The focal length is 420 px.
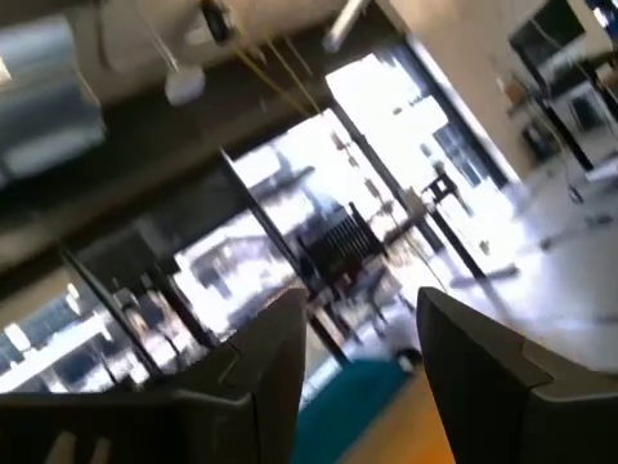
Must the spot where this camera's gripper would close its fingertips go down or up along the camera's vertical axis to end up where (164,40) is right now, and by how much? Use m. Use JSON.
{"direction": "up", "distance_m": 1.370}

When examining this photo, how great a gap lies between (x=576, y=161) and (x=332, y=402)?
4.385 m

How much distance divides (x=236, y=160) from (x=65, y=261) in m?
1.477

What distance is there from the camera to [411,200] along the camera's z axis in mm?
3472

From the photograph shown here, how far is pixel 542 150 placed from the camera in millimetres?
4248

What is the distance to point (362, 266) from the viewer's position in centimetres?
282.2

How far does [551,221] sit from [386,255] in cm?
159.2

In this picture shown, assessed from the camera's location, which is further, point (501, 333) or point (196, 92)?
point (196, 92)

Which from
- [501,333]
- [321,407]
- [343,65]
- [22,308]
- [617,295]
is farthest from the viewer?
[343,65]

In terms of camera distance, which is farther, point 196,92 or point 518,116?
point 518,116

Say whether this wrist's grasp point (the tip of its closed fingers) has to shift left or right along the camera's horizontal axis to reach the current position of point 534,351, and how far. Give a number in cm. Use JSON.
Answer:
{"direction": "right", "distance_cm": 2.3}

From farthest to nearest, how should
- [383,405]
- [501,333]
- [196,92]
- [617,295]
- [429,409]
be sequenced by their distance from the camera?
[196,92]
[617,295]
[383,405]
[429,409]
[501,333]

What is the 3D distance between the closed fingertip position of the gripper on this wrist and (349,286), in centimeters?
276.6

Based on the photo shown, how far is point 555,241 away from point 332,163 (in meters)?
1.927

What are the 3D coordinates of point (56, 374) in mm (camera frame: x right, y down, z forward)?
(-1737, 979, 2916)

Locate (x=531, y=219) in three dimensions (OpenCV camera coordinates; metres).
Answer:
(2.064, -0.113, 3.763)

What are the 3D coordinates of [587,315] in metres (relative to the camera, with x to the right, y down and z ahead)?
(1.419, 0.423, 2.039)

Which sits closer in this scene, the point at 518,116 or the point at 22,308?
the point at 22,308

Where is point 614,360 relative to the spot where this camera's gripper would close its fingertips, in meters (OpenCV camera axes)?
(1.252, 0.513, 1.543)

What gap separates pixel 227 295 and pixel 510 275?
7.187ft

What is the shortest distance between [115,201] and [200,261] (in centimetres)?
76.0

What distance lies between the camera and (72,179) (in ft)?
10.128

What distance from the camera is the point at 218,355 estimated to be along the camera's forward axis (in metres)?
0.069

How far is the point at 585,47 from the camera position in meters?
2.946

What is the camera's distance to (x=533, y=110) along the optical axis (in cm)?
417.4

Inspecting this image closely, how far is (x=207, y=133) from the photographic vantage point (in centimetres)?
349.0

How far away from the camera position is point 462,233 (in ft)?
12.845
